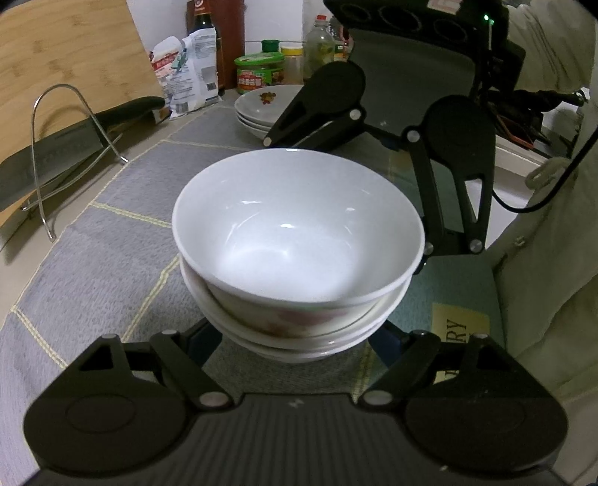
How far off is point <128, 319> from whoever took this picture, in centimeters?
About 16.7 centimeters.

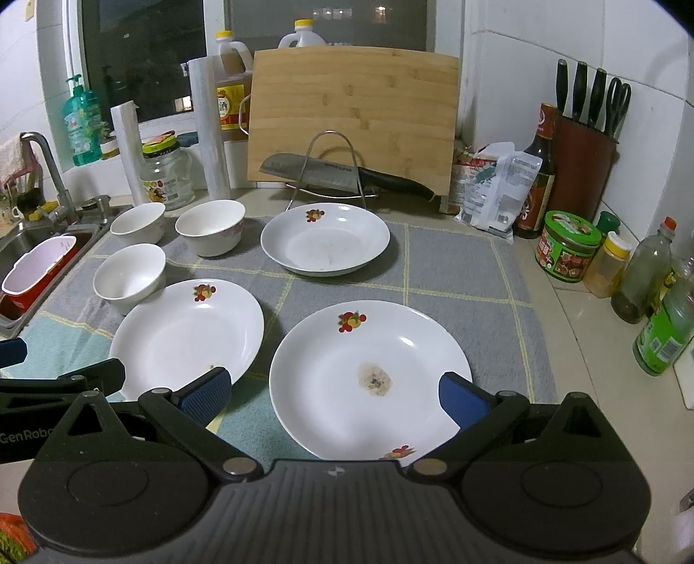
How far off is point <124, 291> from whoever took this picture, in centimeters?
About 38.8 centimeters.

